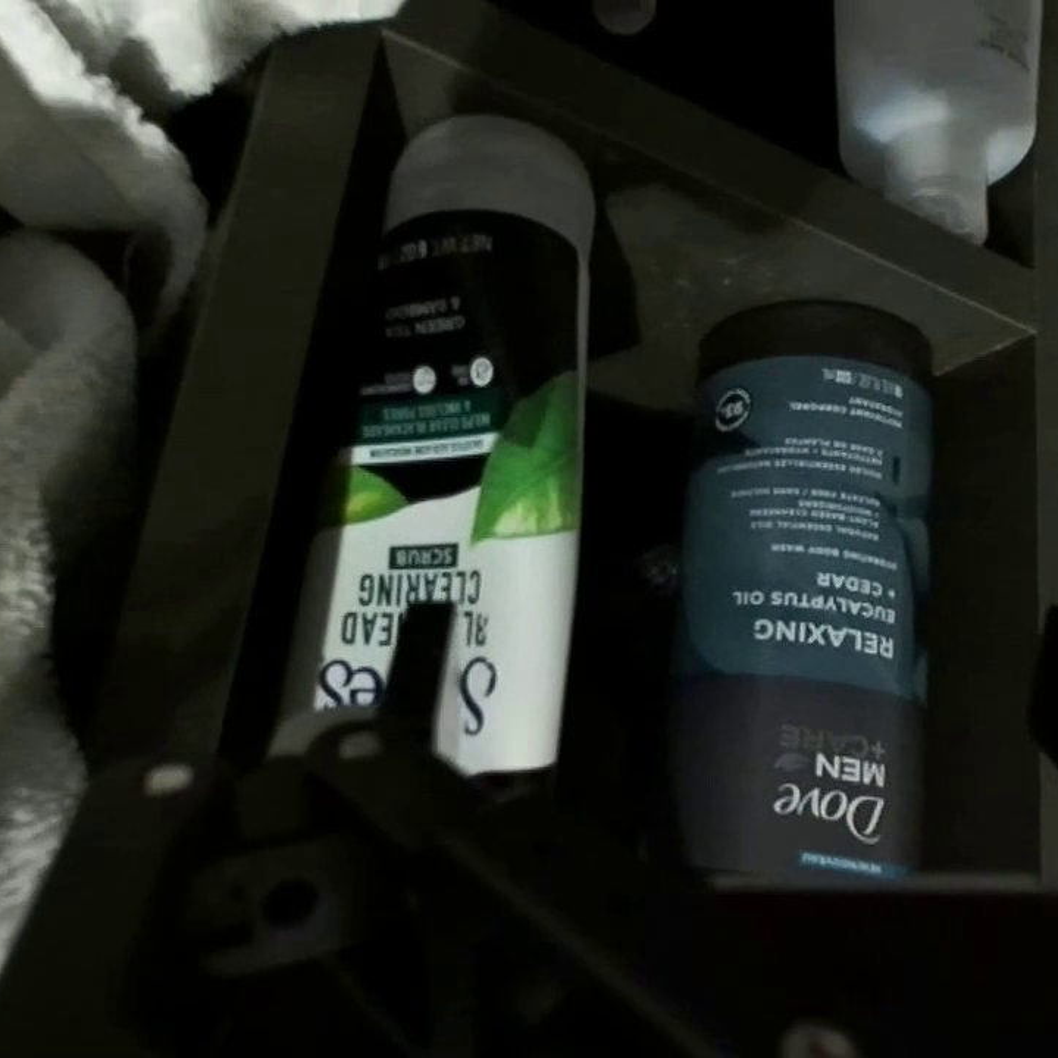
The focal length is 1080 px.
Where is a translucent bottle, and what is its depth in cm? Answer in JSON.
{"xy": [939, 56], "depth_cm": 28.0}
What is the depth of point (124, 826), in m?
0.10
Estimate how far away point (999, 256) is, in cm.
27.3
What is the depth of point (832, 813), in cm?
23.8
